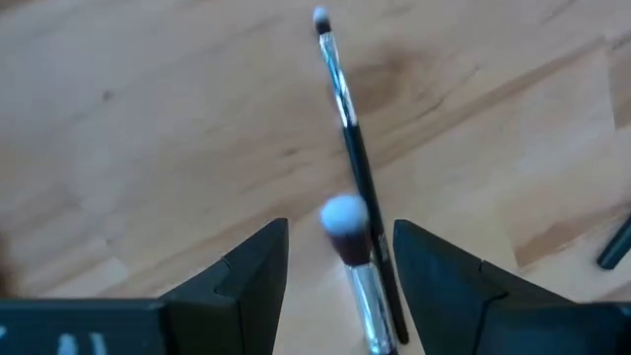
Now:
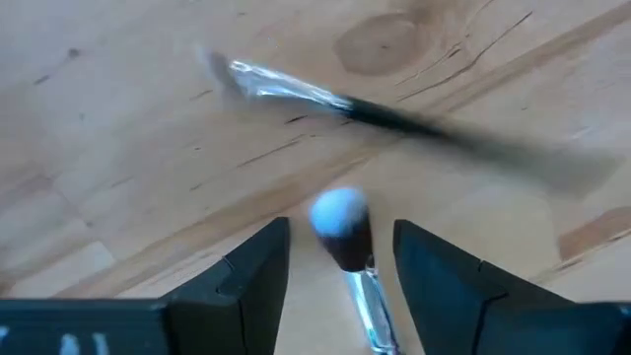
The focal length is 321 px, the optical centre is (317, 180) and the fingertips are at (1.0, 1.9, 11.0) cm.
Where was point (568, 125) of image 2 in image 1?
[513, 155]
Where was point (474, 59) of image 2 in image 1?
[439, 101]
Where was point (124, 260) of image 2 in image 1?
[139, 274]
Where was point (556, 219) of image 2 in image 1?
[509, 233]
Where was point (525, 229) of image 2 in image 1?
[486, 241]
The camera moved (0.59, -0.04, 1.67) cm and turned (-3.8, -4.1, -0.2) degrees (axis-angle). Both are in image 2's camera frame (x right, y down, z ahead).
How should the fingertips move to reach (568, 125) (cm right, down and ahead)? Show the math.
In image 1: (513, 155)
Lens distortion: small
Corrected for the turn = (513, 155) rotated by (3.8, 4.1, 0.2) degrees = (548, 132)
Disparity in x = 548 - 568 = -20 px
Pixels from centre = 548 - 317 = 231 px
Depth = (focal length * move right - pixels from centre * move ahead) / disparity = (321 * 0.59 - 231 * 1.67) / (-20) = (189.39 - 385.77) / (-20) = -196.38 / (-20) = 9.8 cm
Right of the camera = (x - centre x) * depth / focal length = (568 - 317) * 9.8 / 321 = 7.7 cm
Down from the camera = (y - centre y) * depth / focal length = (125 - 180) * 9.8 / 321 = -1.7 cm
From the fingertips = (right, down, depth) - fingertips = (7.7, -1.7, 9.8) - (1.0, 1.9, 11.0) = (6.7, -3.6, -1.2) cm
Would closing now pinch that exact spot? no
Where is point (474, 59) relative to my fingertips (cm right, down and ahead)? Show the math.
In image 1: (439, 101)
Lens distortion: small
Corrected for the turn = (439, 101) rotated by (3.8, 4.1, 0.2) degrees = (469, 76)
Disparity in y = 76 - 59 = 17 px
Pixels from centre = 76 - 180 = -104 px
Depth = (focal length * move down - pixels from centre * move ahead) / disparity = (321 * (-0.04) - (-104) * 1.67) / 17 = (-12.84 - (-173.68)) / 17 = 160.84 / 17 = 9.5 cm
Right of the camera = (x - centre x) * depth / focal length = (474 - 317) * 9.5 / 321 = 4.6 cm
Down from the camera = (y - centre y) * depth / focal length = (59 - 180) * 9.5 / 321 = -3.6 cm
From the fingertips = (right, down, depth) - fingertips = (4.6, -3.6, 9.5) - (1.0, 1.9, 11.0) = (3.6, -5.5, -1.5) cm
Would closing now pinch that exact spot? no
